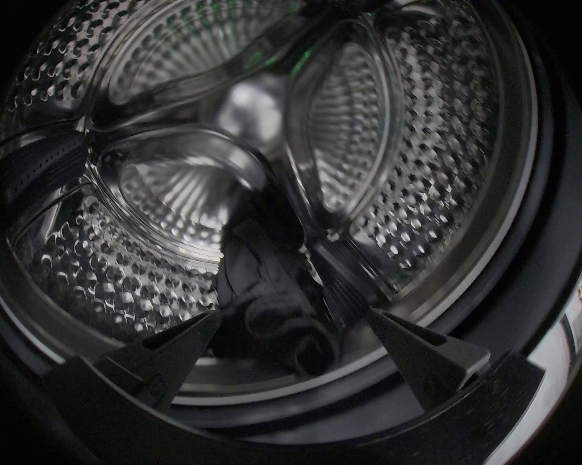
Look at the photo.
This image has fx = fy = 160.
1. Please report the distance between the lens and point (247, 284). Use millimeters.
186 millimeters.
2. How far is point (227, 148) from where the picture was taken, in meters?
0.18 meters.
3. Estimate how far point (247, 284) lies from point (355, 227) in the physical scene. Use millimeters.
224 millimeters.
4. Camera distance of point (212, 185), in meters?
0.21 meters.
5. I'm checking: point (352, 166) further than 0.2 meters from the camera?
Yes.
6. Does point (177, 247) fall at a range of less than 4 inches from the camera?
No.
